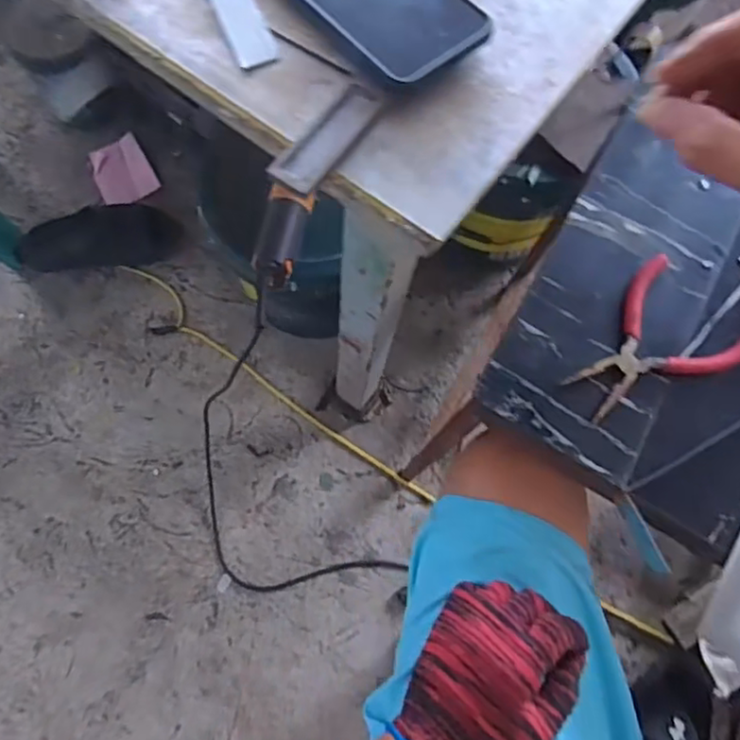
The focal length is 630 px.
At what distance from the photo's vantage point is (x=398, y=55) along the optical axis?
0.367m

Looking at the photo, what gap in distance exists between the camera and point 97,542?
1016 millimetres

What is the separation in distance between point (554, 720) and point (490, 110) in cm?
41.1

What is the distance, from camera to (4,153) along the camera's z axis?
3.891 ft

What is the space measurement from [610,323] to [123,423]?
824mm

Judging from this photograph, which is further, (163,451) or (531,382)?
(163,451)

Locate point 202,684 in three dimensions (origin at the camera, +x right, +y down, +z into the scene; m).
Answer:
(-0.252, 0.454, 0.978)

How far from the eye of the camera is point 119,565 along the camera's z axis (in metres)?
1.009

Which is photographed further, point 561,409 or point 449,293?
point 449,293

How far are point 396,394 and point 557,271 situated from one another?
59.2cm

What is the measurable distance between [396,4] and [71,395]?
924mm

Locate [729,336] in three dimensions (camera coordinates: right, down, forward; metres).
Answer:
(0.284, -0.032, 0.531)

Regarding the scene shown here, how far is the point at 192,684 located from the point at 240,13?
930mm

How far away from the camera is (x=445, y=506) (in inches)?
23.43

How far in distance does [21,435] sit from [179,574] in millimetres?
357

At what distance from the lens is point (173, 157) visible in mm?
1192

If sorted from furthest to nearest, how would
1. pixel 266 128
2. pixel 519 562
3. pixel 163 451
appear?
pixel 163 451 → pixel 519 562 → pixel 266 128

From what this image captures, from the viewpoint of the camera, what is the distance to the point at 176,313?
1115 millimetres

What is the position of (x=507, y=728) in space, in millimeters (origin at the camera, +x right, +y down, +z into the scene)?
(87, 232, 460)

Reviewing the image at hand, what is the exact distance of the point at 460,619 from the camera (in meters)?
0.500

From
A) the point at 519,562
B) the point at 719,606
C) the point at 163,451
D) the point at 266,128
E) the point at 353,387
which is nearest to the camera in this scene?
the point at 266,128

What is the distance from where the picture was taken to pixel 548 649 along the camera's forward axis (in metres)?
0.467

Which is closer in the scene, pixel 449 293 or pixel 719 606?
pixel 719 606
